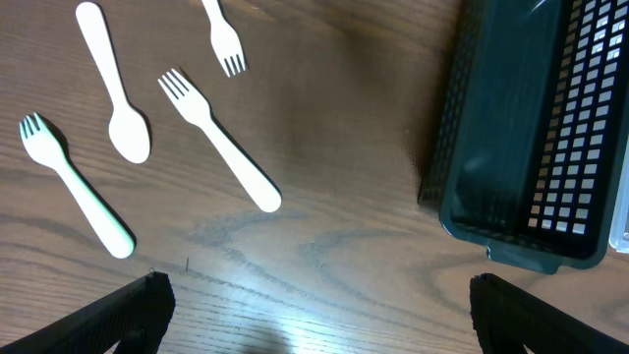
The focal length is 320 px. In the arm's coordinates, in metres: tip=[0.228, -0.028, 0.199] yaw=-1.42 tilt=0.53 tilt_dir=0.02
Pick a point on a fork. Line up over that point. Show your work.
Fork: pixel (42, 146)
Where the gripper would land: (298, 229)
Gap right in the picture ≈ -0.235 m
Gap up in the picture ≈ 0.074 m
Picture right, in the arm's axes = (cos(yaw), sin(yaw)) = (cos(-1.42), sin(-1.42)) = (0.150, -0.989)
Picture up, in the arm's axes = (-sin(yaw), cos(yaw)) = (0.989, 0.150)
Move = gap right * picture right + gap up * picture up = -0.235 * (0.150, -0.989) + 0.074 * (0.989, 0.150) = (0.038, 0.244) m
Goal = tip + move = (0.228, -0.028) + (0.038, 0.244) = (0.266, 0.216) m
Length of the move = sqrt(0.038^2 + 0.244^2) = 0.247 m
Lined up already (within 0.02 m)? 0.247 >= 0.02, so no
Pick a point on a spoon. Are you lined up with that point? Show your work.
Spoon: pixel (128, 123)
Where the gripper would land: (298, 229)
Gap right in the picture ≈ -0.161 m
Gap up in the picture ≈ 0.097 m
Picture right, in the arm's axes = (cos(yaw), sin(yaw)) = (cos(-1.42), sin(-1.42)) = (0.150, -0.989)
Picture up, in the arm's axes = (-sin(yaw), cos(yaw)) = (0.989, 0.150)
Move = gap right * picture right + gap up * picture up = -0.161 * (0.150, -0.989) + 0.097 * (0.989, 0.150) = (0.072, 0.174) m
Goal = tip + move = (0.228, -0.028) + (0.072, 0.174) = (0.300, 0.146) m
Length of the move = sqrt(0.072^2 + 0.174^2) = 0.188 m
Lined up (within 0.02 m)? 0.188 >= 0.02, so no
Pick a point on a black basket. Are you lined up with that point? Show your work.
Black basket: pixel (521, 183)
Where the gripper would land: (298, 229)
Gap right in the picture ≈ 0.219 m
Gap up in the picture ≈ 0.047 m
Picture right, in the arm's axes = (cos(yaw), sin(yaw)) = (cos(-1.42), sin(-1.42)) = (0.150, -0.989)
Picture up, in the arm's axes = (-sin(yaw), cos(yaw)) = (0.989, 0.150)
Move = gap right * picture right + gap up * picture up = 0.219 * (0.150, -0.989) + 0.047 * (0.989, 0.150) = (0.079, -0.210) m
Goal = tip + move = (0.228, -0.028) + (0.079, -0.210) = (0.307, -0.238) m
Length of the move = sqrt(0.079^2 + (-0.210)^2) = 0.224 m
Lined up (within 0.02 m)? 0.224 >= 0.02, so no
